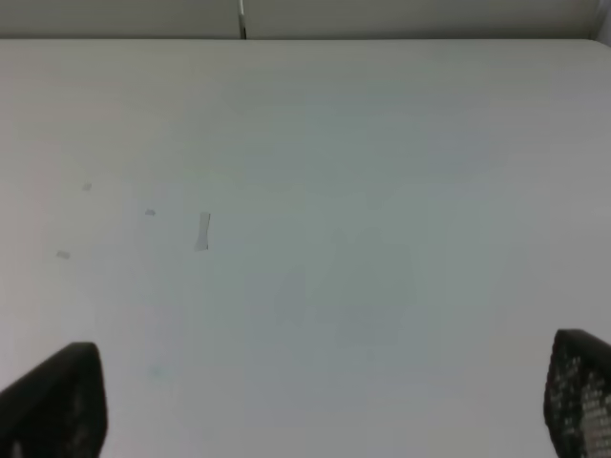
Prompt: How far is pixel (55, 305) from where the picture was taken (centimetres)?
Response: Roughly 42.2 centimetres from the viewpoint.

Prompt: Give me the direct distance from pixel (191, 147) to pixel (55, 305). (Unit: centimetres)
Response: Roughly 18.7 centimetres.

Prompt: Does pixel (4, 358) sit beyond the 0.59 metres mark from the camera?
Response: no

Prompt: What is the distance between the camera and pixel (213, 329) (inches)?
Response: I'd estimate 16.3 inches.

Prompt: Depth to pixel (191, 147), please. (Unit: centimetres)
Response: 53.4 centimetres, roughly.

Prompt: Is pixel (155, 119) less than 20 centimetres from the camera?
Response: no

